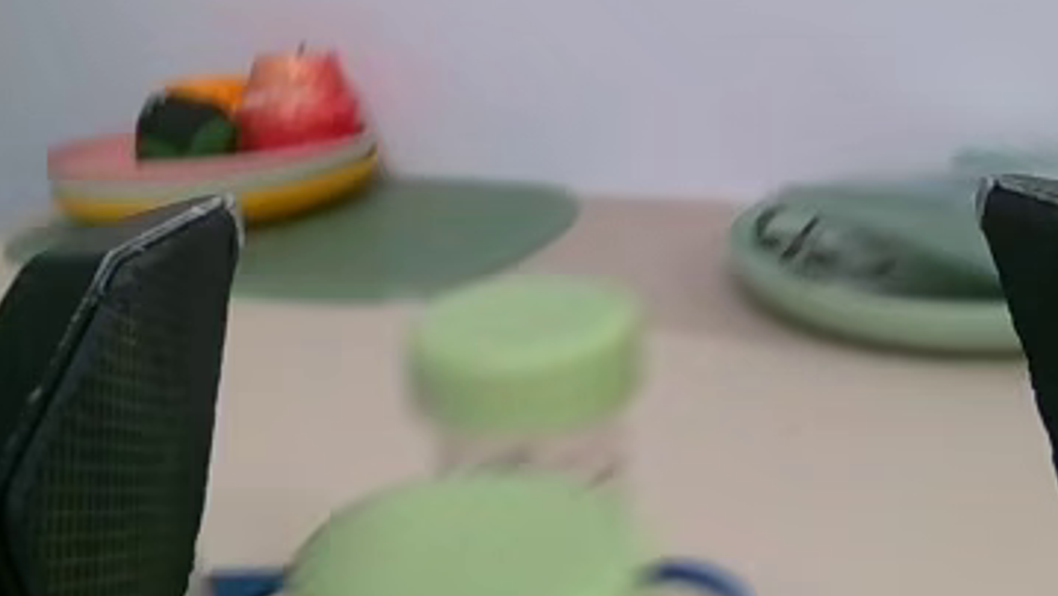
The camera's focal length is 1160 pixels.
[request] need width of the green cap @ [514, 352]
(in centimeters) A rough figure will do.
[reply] Looks like 3 centimeters.
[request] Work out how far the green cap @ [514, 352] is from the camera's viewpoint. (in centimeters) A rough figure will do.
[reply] 16 centimeters or so.
